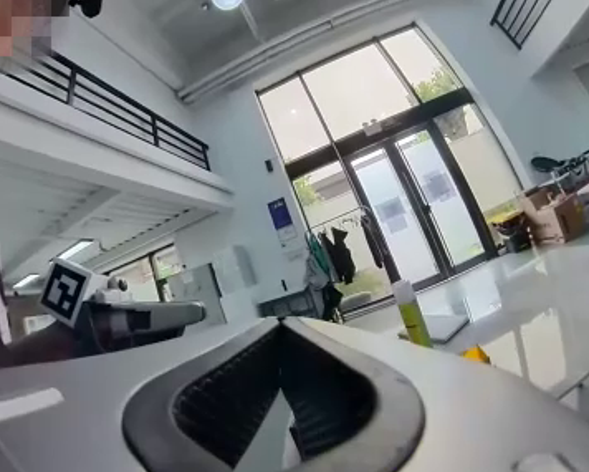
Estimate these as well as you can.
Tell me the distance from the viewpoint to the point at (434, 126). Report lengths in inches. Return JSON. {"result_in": 140.1}
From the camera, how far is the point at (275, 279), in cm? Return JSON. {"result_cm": 380.6}
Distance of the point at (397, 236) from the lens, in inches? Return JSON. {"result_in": 147.4}
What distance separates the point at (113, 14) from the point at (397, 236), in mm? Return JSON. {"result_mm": 5526}
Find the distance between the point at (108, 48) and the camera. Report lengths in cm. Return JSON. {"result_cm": 232.3}
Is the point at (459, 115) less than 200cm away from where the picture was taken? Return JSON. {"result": false}
